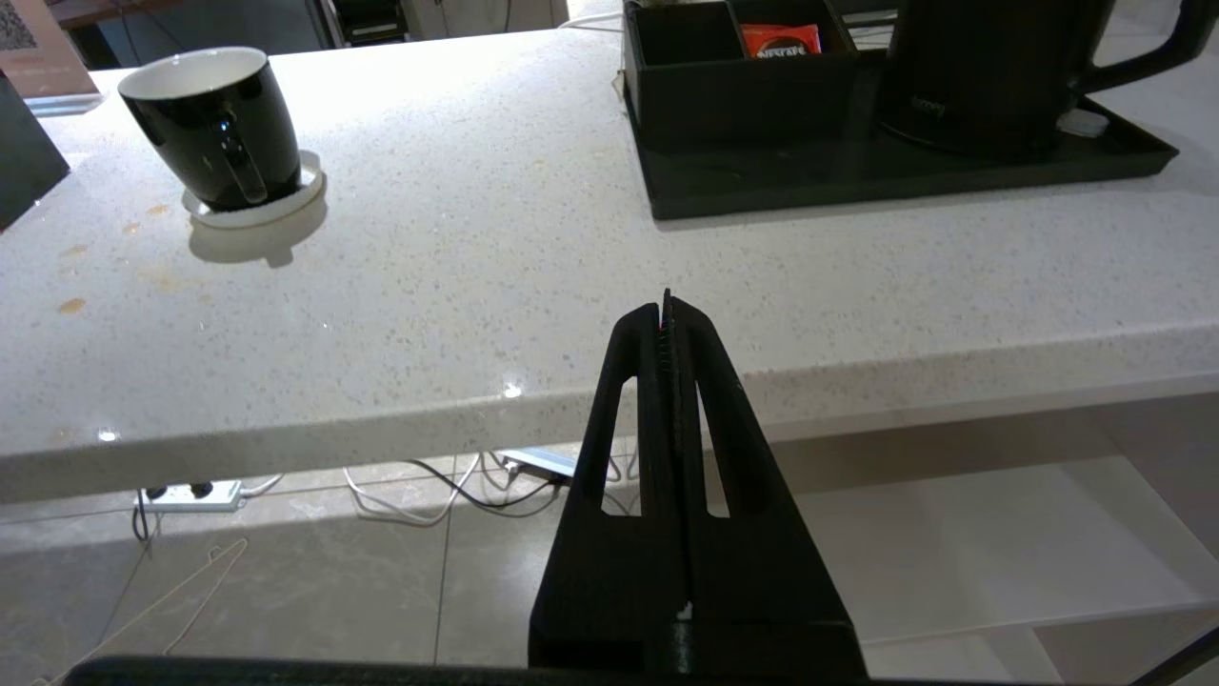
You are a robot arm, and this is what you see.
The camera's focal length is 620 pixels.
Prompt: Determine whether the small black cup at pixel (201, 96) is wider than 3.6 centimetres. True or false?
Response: true

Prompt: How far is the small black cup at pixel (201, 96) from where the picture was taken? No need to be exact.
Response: Maybe 36 centimetres.

